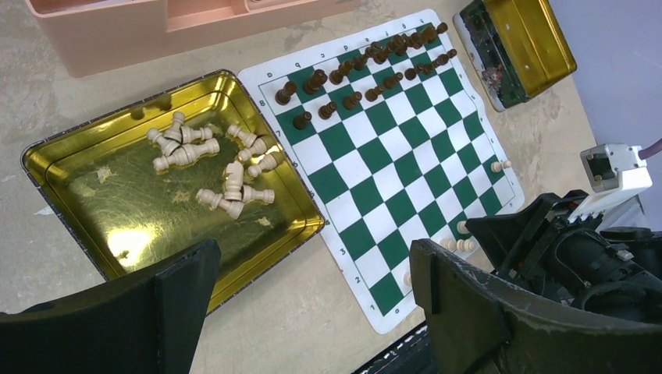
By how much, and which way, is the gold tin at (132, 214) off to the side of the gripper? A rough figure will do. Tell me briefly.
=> Estimate: 17cm left.
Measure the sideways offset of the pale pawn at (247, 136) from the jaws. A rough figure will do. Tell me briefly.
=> Around 8cm left.
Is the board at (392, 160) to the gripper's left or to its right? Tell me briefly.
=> Confirmed: right.
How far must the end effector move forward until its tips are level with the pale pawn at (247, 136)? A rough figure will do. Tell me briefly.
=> 18cm from the fingertips.
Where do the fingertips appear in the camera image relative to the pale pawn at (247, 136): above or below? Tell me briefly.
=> In the camera image, the fingertips are below the pale pawn at (247, 136).
